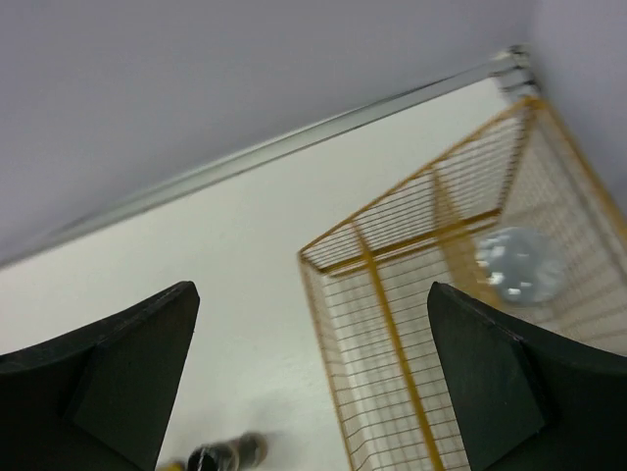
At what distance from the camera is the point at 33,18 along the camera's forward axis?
0.370 metres

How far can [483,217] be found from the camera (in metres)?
0.440

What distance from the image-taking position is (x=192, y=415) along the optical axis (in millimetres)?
505

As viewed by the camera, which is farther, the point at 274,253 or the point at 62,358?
the point at 274,253

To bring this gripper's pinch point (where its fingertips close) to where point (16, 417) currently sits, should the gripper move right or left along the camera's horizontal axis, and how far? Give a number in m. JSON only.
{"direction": "left", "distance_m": 0.047}

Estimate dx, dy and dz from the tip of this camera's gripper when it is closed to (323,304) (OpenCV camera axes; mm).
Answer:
(17, 68, 336)

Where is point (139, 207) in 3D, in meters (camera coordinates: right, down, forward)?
(-0.295, -0.046, 0.666)

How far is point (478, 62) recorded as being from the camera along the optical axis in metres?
0.543

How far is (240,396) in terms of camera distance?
1.617 feet

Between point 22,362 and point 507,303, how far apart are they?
0.886 feet

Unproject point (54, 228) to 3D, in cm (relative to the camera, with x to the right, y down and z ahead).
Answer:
(-48.0, -1.1, 71.7)

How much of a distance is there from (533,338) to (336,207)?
1.492 ft

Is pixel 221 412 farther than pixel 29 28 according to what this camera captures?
Yes

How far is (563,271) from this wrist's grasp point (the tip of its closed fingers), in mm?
201

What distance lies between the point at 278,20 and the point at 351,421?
0.460 m

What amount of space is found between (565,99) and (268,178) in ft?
1.342

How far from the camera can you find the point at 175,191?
0.649 metres

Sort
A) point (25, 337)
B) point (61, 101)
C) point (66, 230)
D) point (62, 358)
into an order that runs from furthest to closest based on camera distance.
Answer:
point (66, 230) > point (25, 337) > point (61, 101) > point (62, 358)

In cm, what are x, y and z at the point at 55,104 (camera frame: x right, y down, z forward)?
(-31.2, -15.9, 46.8)

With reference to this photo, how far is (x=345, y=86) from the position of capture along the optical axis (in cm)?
54.3

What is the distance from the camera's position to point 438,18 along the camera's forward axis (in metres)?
0.463

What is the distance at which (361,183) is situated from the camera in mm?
536

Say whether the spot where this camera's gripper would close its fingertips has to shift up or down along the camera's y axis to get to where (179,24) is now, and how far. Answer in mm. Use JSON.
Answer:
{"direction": "up", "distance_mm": 244}

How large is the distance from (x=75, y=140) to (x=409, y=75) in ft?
1.560

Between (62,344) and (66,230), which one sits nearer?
(62,344)

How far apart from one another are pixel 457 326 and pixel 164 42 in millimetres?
439

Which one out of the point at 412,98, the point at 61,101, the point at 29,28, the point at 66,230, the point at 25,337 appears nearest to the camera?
the point at 29,28
